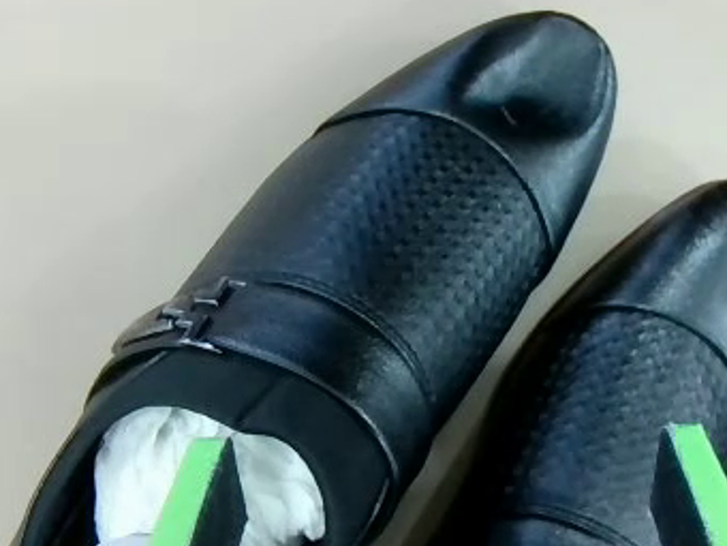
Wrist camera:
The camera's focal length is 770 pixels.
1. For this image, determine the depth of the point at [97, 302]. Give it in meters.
~0.25 m.
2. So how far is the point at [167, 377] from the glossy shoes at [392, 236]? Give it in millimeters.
~68 mm.
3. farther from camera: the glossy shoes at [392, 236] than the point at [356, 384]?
Yes.
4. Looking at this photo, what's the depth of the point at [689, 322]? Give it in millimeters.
~221 mm.
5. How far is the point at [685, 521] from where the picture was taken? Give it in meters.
~0.11 m.
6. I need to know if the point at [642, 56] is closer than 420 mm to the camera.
Yes.
